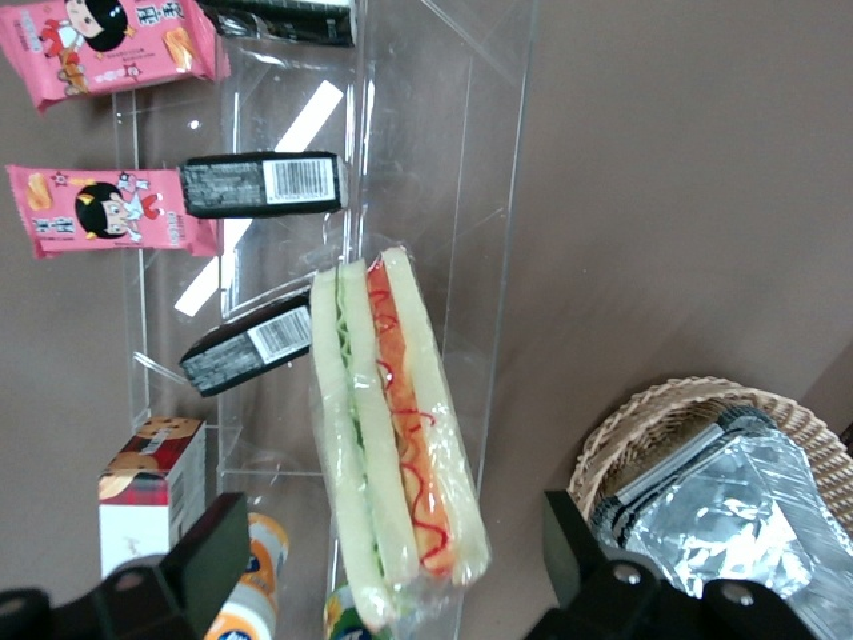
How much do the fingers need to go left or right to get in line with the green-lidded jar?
1.5 in left.

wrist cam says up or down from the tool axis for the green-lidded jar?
Down.

